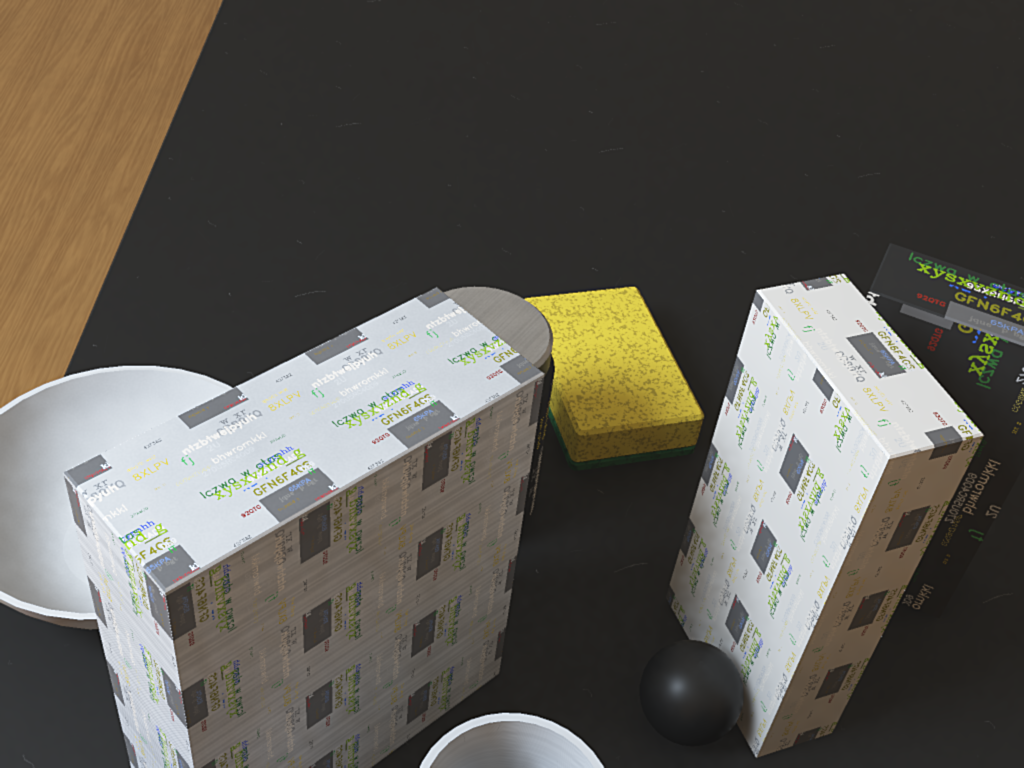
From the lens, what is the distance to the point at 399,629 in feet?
1.569

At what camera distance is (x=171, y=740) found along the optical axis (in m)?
0.438

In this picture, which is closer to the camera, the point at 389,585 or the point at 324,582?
the point at 324,582

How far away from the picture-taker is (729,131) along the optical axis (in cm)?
92.9

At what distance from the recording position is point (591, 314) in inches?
28.22

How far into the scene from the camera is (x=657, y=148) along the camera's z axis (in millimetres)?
904

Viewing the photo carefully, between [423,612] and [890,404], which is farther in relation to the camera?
[423,612]

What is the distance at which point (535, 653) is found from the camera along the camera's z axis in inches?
23.00

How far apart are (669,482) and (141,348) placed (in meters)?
0.304

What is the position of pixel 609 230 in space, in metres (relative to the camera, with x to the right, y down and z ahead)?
(0.064, -0.101, 0.827)

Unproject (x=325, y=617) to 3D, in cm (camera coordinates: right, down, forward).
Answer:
(-6.5, 8.1, 43.4)

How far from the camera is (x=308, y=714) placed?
466mm

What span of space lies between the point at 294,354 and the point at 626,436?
197mm

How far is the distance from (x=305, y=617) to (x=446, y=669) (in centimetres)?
12.1

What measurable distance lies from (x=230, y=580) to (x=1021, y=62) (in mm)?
905

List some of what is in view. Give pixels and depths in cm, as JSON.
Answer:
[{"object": "sponge", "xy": [615, 382], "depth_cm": 67.8}]

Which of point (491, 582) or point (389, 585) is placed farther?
point (491, 582)

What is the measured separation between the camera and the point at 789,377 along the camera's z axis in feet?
1.537
